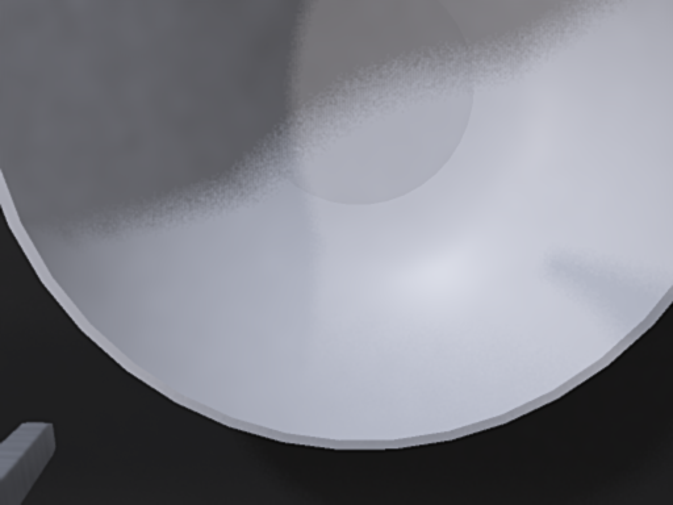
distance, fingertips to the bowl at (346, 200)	12.0 cm
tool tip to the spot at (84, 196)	11.6 cm
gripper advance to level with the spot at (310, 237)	11.7 cm
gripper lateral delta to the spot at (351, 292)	0.8 cm left
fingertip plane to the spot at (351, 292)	10.8 cm
